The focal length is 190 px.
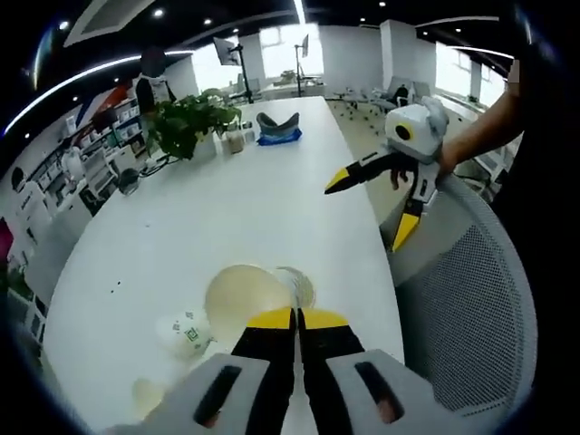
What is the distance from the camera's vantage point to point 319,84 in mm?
2686

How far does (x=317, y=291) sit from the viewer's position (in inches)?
11.14

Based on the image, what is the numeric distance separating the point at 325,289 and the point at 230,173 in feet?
1.537

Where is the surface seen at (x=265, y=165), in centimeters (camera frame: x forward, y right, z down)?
(59.2, -9.4, -16.5)

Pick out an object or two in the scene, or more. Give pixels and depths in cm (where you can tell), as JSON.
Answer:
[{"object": "long white table", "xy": [235, 198], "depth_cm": 48.0}, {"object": "grey mesh chair", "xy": [463, 308]}, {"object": "potted plant", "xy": [186, 128], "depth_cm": 52.7}]

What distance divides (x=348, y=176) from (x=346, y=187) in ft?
0.058

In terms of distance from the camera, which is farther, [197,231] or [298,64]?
[298,64]

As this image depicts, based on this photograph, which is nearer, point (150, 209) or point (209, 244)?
point (209, 244)

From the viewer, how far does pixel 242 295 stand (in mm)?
121

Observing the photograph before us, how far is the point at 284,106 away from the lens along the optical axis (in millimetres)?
1284

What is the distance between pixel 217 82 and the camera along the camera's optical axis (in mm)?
3953

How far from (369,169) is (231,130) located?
23.53 inches

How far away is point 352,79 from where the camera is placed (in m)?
3.877

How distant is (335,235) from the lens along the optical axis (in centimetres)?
36.0

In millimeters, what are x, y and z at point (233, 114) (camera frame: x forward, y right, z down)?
(630, -233, -391)

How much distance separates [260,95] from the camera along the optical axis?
2.981m

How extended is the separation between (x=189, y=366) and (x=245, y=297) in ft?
0.744

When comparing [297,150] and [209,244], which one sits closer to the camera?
[209,244]
